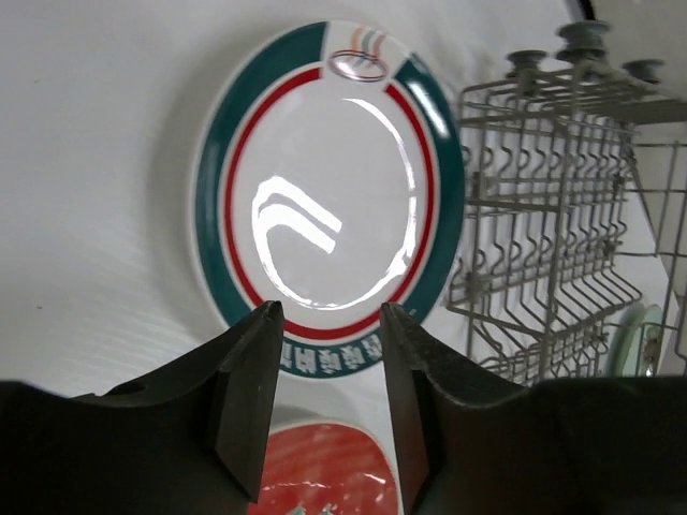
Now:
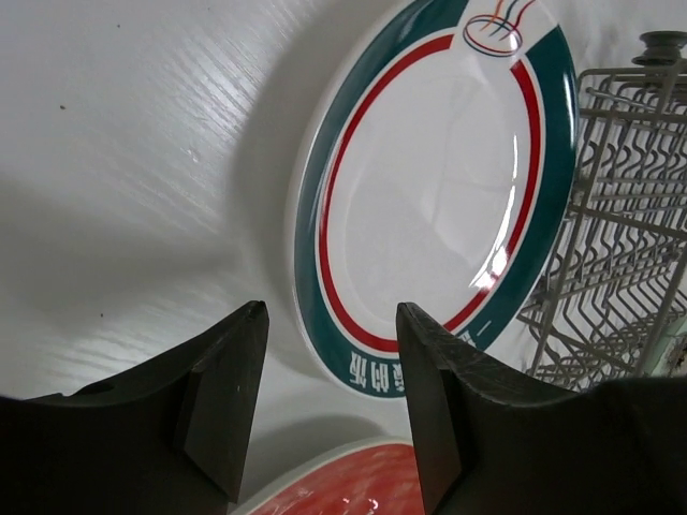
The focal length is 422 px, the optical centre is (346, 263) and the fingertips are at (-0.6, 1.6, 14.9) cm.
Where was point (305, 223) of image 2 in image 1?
[205, 224]
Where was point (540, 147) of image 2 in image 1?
[431, 156]
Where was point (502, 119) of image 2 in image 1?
[391, 134]
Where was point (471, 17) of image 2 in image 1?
[332, 53]
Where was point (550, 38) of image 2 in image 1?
[409, 63]
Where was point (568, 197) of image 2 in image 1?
[466, 197]
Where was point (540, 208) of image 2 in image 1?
[442, 208]
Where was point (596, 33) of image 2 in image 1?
[469, 59]
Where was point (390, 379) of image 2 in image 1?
[316, 362]
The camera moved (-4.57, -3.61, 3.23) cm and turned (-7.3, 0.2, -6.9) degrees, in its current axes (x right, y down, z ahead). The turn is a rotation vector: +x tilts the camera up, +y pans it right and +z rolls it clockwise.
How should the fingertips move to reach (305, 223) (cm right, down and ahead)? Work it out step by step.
Match in image 1: (205, 224)
Lens distortion: small
Without the rotation = (205, 224) rotated by (7.3, -0.2, 6.9) degrees = (209, 152)
Shift in x = 209 − 305 = -96 px
Pixels from centre = 209 − 346 = -137 px
Depth = (focal length × move right − pixels from centre × move ahead) ÷ shift = (422 × (-4.57) − (-137) × 3.23) ÷ (-96) = (-1928.54 − (-442.51)) ÷ (-96) = -1486.03 ÷ (-96) = 15.5 cm
Right of the camera = (x − centre x) × depth ÷ focal length = (305 − 346) × 15.5 ÷ 422 = -1.5 cm
Down from the camera = (y − centre y) × depth ÷ focal length = (223 − 263) × 15.5 ÷ 422 = -1.5 cm
From the fingertips = (right, down, depth) − fingertips = (-1.5, -1.5, 15.5) − (-0.6, 1.6, 14.9) = (-0.9, -3.1, 0.6) cm
Between the fingers? no
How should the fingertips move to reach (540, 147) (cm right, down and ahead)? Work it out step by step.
Match in image 1: (431, 156)
Lens distortion: small
Without the rotation = (431, 156) rotated by (7.3, -0.2, 6.9) degrees = (449, 108)
Shift in x = 449 − 540 = -91 px
Pixels from centre = 449 − 346 = 103 px
Depth = (focal length × move right − pixels from centre × move ahead) ÷ shift = (422 × (-4.57) − 103 × 3.23) ÷ (-91) = (-1928.54 − 332.69) ÷ (-91) = -2261.23 ÷ (-91) = 24.8 cm
Right of the camera = (x − centre x) × depth ÷ focal length = (540 − 346) × 24.8 ÷ 422 = 11.4 cm
Down from the camera = (y − centre y) × depth ÷ focal length = (147 − 263) × 24.8 ÷ 422 = -6.8 cm
From the fingertips = (right, down, depth) − fingertips = (11.4, -6.8, 24.8) − (-0.6, 1.6, 14.9) = (12.0, -8.4, 9.9) cm
Between the fingers? no
